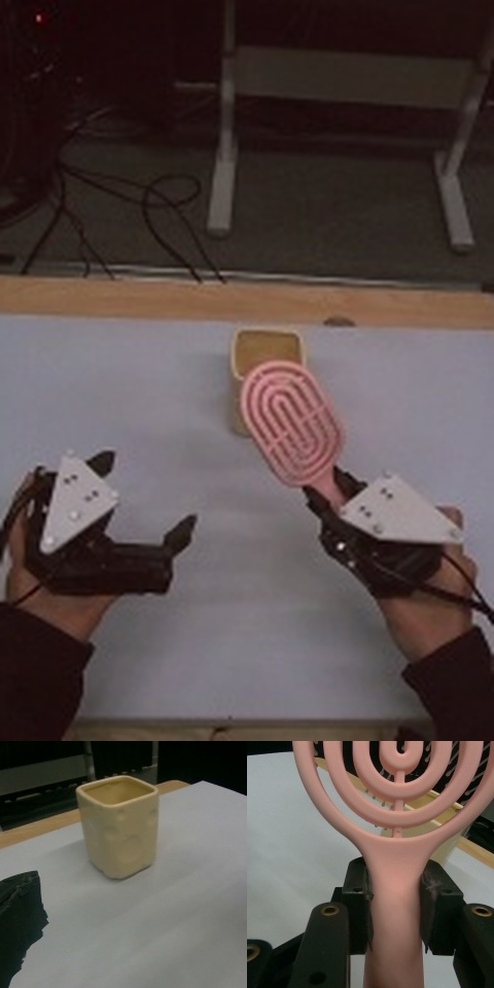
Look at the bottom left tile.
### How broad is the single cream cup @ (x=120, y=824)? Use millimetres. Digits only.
97

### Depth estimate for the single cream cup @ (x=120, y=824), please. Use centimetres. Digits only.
27

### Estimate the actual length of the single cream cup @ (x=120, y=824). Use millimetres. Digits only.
136

